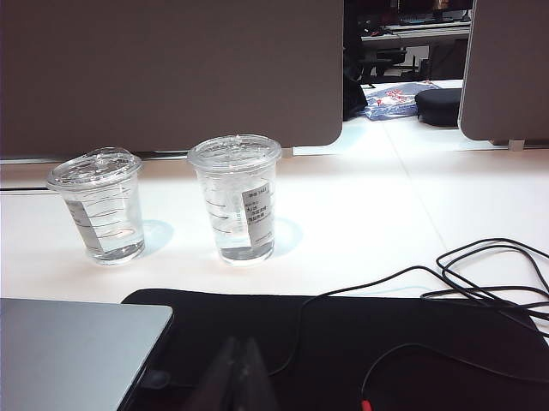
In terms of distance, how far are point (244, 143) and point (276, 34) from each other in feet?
1.016

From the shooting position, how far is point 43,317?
331mm

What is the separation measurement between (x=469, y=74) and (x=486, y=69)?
26 millimetres

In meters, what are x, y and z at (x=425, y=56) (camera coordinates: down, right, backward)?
(-1.225, 1.214, -3.251)

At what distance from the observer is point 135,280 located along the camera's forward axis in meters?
0.413

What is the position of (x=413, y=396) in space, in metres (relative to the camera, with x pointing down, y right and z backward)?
(0.129, 0.090, -0.263)

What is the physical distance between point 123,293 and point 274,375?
19.1 cm

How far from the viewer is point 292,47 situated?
640 mm

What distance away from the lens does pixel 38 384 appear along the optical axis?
0.882 feet

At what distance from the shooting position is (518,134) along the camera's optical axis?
0.676 meters

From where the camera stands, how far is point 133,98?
2.323ft

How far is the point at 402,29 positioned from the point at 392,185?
9.759 ft

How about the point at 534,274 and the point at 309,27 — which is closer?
the point at 534,274

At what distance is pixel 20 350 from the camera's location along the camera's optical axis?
298 millimetres

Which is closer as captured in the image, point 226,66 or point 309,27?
point 309,27

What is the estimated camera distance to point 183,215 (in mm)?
544

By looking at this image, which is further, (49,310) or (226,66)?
(226,66)

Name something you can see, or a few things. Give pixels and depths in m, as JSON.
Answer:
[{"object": "black mat", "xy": [360, 342], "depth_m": 0.308}]
